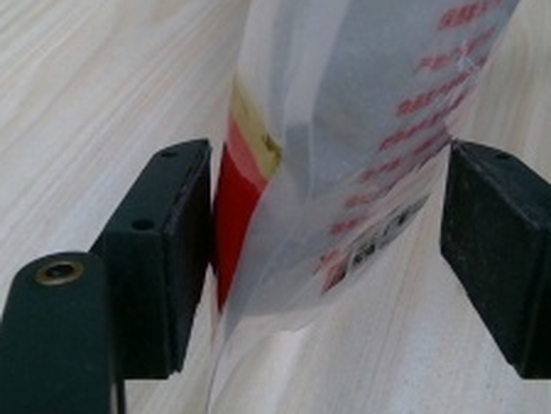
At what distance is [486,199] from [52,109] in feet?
0.661

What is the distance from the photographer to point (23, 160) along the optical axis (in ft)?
0.712

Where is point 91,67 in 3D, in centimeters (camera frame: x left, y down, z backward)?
(8.7, -6.7, -25.1)

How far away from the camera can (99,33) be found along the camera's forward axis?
26.6cm

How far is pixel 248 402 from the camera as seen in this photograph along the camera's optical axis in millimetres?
178

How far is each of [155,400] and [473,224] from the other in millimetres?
124

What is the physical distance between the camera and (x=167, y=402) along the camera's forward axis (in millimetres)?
174

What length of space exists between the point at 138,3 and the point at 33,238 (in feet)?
0.486

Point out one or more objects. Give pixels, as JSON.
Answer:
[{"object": "bag", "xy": [375, 96]}]

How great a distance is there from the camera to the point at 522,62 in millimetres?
306

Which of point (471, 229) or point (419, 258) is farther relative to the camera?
point (419, 258)

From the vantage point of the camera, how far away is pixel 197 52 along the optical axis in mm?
268

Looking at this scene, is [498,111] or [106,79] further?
[498,111]

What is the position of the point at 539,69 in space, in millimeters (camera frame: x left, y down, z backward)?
(-157, -81, -305)

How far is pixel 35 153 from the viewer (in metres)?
0.220

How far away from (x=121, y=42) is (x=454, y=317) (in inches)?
7.92

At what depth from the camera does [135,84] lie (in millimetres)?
250

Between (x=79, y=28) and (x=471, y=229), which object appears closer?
(x=471, y=229)
